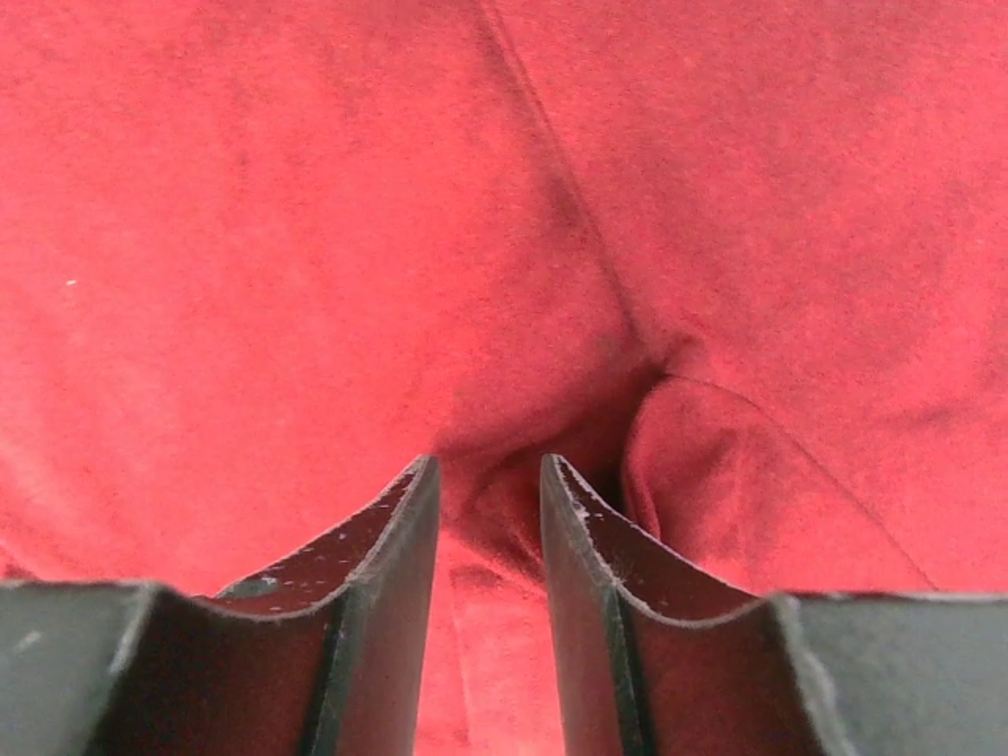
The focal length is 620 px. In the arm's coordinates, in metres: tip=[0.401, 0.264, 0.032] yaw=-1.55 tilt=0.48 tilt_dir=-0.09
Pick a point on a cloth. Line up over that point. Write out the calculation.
Cloth: pixel (681, 248)
Going straight down, the gripper lands at: (487, 449)
Error right in the image ≈ 0.042 m
Error up in the image ≈ 0.052 m
Image right, in the arm's axes = (cos(yaw), sin(yaw)) = (cos(-1.55), sin(-1.55)) = (0.021, -1.000)
Image up, in the arm's axes = (-sin(yaw), cos(yaw)) = (1.000, 0.021)
Move = error right · image right + error up · image up = 0.042 · (0.021, -1.000) + 0.052 · (1.000, 0.021) = (0.053, -0.041) m
Goal = tip + move = (0.401, 0.264) + (0.053, -0.041) = (0.454, 0.223) m
Length of the move = √(0.053² + (-0.041)²) = 0.067 m
Lined up to begin with (within 0.02 m)? 0.067 ≥ 0.02, so no
